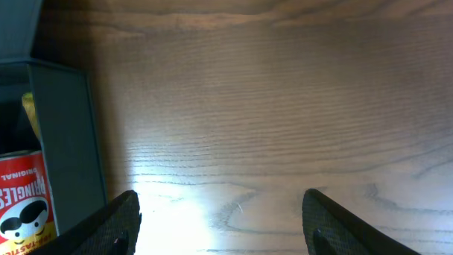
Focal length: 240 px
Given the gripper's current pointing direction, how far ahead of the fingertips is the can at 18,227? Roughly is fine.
About 8cm.
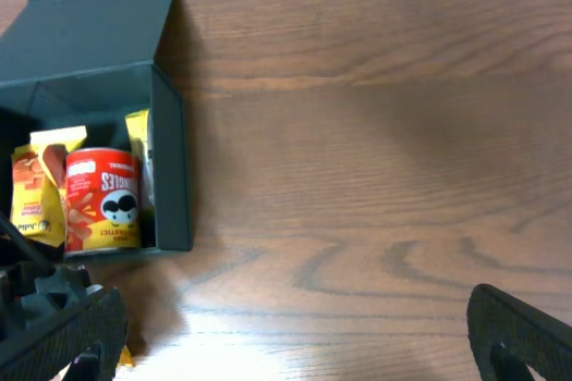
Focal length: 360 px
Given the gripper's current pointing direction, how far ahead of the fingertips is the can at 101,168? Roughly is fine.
About 24cm.
